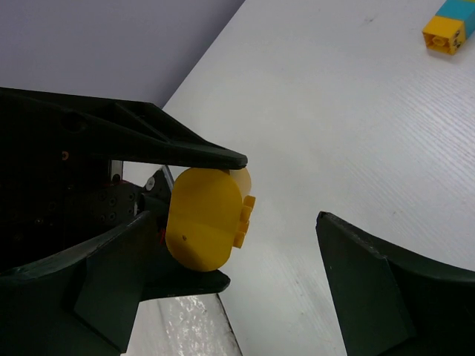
> Measure the sideways offset of the yellow-orange lego seen at <444, 33> from the jaws.
21.1 cm to the right
> How deep is the yellow-orange lego seen at <444, 33> relative to the fingertips, in the gripper's pointing direction?
about 22.3 cm
